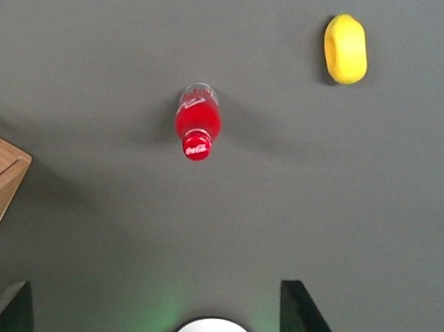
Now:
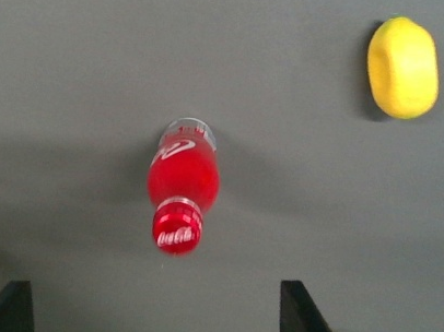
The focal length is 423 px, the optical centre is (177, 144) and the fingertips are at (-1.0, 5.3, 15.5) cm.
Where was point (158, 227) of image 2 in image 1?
[185, 144]
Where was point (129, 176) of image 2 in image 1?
[157, 124]
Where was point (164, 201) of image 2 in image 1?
[188, 131]
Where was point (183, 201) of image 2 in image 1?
[200, 130]
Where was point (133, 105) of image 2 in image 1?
[161, 74]
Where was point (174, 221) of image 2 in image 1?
[195, 140]
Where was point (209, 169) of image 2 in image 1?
[215, 115]
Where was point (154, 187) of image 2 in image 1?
[181, 124]
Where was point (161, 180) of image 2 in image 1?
[185, 119]
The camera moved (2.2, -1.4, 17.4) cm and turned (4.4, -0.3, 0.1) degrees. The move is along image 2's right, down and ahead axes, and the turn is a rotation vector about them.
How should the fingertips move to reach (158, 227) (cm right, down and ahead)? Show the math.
In image 1: (185, 144)
Lens distortion: small
Corrected for the turn = (185, 144) rotated by (-4.4, 0.3, -0.1) degrees = (187, 177)
Parallax in y = 177 − 227 = -50 px
Pixels from centre = 177 − 144 = 33 px
Depth = (focal length × move down − pixels from centre × move ahead) / parallax = (423 × (-1.4) − 33 × 17.4) / (-50) = (-592.2 − 574.2) / (-50) = -1166.4 / (-50) = 23.3 cm
Right of the camera = (x − centre x) × depth / focal length = (158 − 177) × 23.3 / 423 = -1.0 cm
Down from the camera = (y − centre y) × depth / focal length = (227 − 144) × 23.3 / 423 = 4.6 cm
Offset = (right, down, depth) − fingertips = (-1.0, 4.6, 23.3) − (-1.0, 5.3, 15.5) = (0.0, -0.7, 7.8) cm
If I closed now, would that point be between the fingertips? no
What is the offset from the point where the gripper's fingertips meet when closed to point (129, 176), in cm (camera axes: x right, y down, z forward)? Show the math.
In image 1: (157, 124)
Lens distortion: small
Corrected for the turn = (157, 124) rotated by (-4.4, 0.3, -0.1) degrees = (159, 157)
Parallax in x = 159 − 129 = 30 px
Pixels from centre = 159 − 177 = -18 px
Depth = (focal length × move right − pixels from centre × move ahead) / parallax = (423 × 2.2 − (-18) × 17.4) / 30 = (930.6 − (-313.2)) / 30 = 1243.8 / 30 = 41.5 cm
Right of the camera = (x − centre x) × depth / focal length = (129 − 177) × 41.5 / 423 = -4.7 cm
Down from the camera = (y − centre y) × depth / focal length = (176 − 144) × 41.5 / 423 = 3.1 cm
Offset = (right, down, depth) − fingertips = (-4.7, 3.1, 41.5) − (-1.0, 5.3, 15.5) = (-3.7, -2.2, 26.0) cm
If I closed now, would that point be between the fingertips? no
